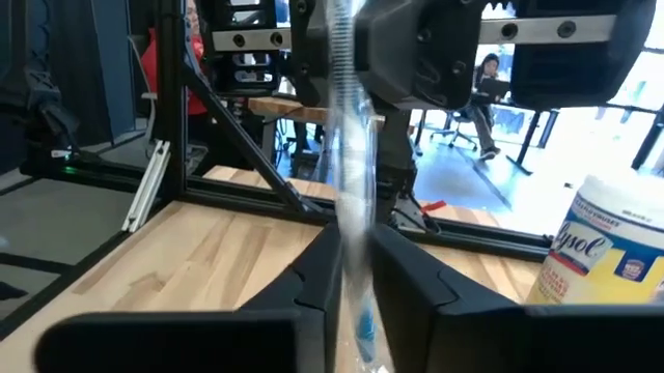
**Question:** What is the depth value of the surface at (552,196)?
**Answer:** approx. 316.4cm

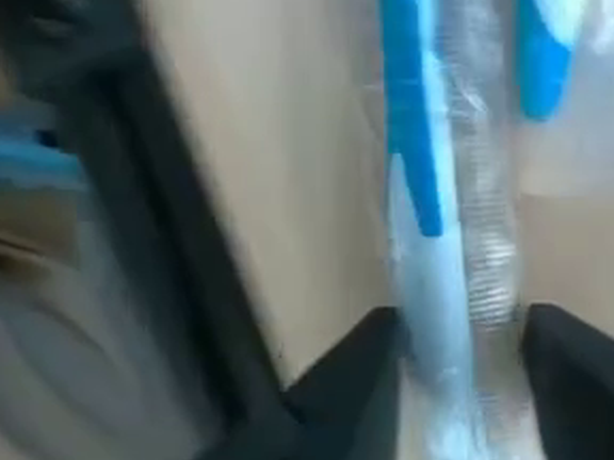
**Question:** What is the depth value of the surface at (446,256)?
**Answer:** approx. 10.0cm

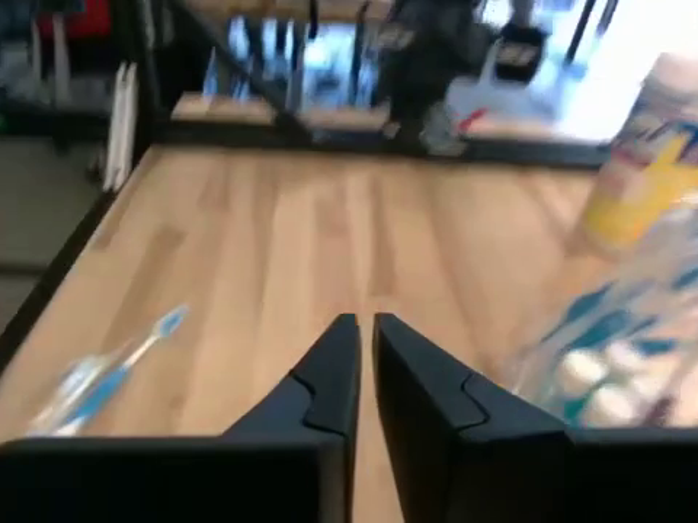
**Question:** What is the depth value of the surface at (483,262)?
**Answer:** approx. 50.8cm

